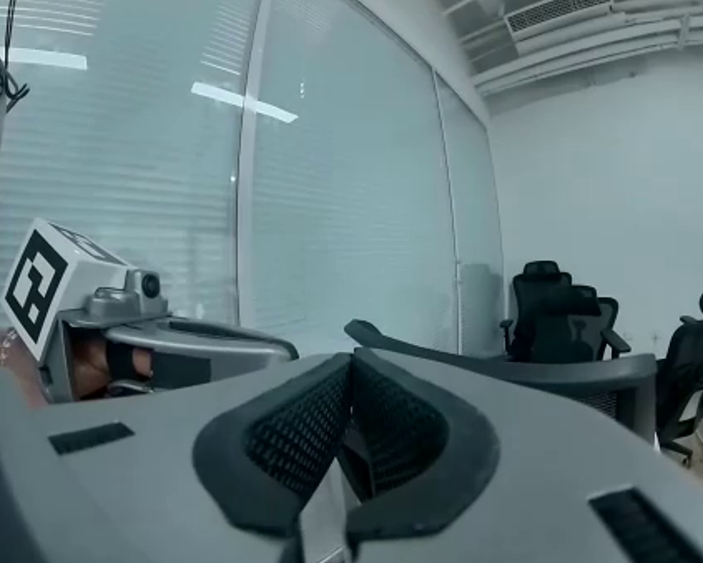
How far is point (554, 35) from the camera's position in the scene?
103.3cm

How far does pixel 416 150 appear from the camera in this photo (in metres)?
1.000

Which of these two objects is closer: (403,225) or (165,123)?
(165,123)

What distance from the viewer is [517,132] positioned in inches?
71.76

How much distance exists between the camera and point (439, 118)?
3.906 feet

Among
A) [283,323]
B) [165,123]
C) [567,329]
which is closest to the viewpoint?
[165,123]

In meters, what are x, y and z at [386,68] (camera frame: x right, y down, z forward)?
(0.151, -0.921, 0.842)

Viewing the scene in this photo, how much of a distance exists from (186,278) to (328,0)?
1103 mm

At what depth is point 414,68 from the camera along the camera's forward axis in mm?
1013

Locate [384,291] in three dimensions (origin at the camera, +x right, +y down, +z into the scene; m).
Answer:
(0.112, 0.035, 0.853)

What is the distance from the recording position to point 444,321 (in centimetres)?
117.9

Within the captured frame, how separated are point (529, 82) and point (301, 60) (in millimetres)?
2276

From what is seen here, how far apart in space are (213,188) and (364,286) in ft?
1.656

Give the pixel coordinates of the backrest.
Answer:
[526,379]

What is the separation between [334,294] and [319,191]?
28.8 cm

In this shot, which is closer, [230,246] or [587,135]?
[230,246]

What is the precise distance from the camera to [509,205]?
200.0 centimetres

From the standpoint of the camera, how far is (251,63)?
46.3cm
